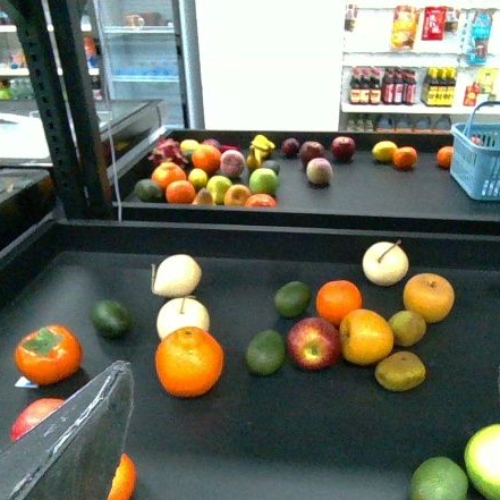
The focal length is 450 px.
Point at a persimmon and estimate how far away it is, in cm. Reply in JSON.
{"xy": [47, 355], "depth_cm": 64.7}
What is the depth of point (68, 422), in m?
0.080
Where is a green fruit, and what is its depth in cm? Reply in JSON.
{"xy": [437, 489], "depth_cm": 48.8}
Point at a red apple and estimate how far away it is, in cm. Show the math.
Location: (312, 344)
Edges: (308, 317), (318, 369)
Size in pixels = sqrt((318 - 308)**2 + (369 - 317)**2) = 53 px
Physical size ~ 8.1 cm
Depth = focal length * physical size / size in pixels = 450 * 8.1 / 53 = 68.8 cm
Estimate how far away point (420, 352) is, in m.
0.754
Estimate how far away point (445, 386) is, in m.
0.683
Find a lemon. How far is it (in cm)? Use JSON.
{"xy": [384, 151], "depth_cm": 200.7}
